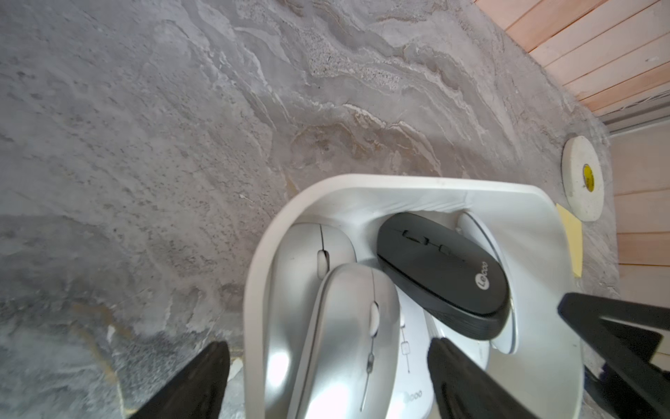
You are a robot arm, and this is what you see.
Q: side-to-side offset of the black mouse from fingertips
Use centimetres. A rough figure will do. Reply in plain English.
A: 7 cm right or so.
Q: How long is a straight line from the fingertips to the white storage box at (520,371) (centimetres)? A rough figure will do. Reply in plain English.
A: The gap is 17 cm.
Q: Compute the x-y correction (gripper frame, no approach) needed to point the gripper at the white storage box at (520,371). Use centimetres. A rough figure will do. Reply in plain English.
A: Move 14 cm right and 8 cm down.
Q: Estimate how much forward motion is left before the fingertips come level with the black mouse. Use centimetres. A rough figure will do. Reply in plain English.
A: Estimated 5 cm.
